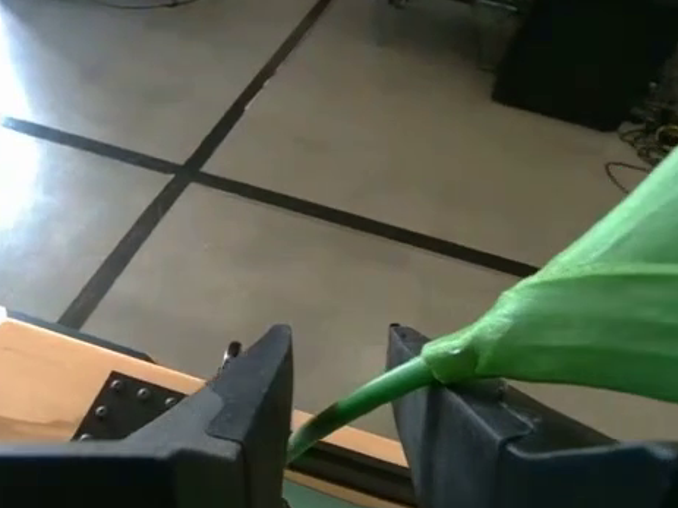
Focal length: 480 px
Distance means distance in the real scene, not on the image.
The spot at pixel [139, 309] and the spot at pixel [189, 382] are 3.7 ft apart.
Measured from the camera, the spot at pixel [153, 37] sits behind the spot at pixel [185, 376] by 6.8 ft.
The spot at pixel [139, 309] is at a depth of 4.4 ft.
The spot at pixel [526, 128] lies at roughly 7.5 ft from the camera.
Relative to the camera, the spot at pixel [189, 382] sits at a depth of 1.1 ft.
